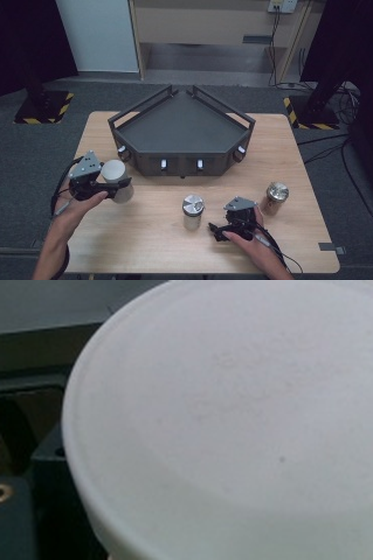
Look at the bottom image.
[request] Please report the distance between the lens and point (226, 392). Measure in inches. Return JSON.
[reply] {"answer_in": 3.0}
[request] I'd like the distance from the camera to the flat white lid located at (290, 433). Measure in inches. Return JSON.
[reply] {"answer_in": 2.8}
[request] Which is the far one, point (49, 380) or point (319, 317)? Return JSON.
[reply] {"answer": "point (49, 380)"}
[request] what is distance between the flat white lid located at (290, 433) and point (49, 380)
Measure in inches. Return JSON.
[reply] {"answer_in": 5.7}
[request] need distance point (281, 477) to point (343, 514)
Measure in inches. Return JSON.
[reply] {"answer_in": 0.4}
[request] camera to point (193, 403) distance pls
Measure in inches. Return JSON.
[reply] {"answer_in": 2.9}
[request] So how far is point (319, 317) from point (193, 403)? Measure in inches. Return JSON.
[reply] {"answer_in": 1.3}
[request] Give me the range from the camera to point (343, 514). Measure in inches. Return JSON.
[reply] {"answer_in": 2.4}
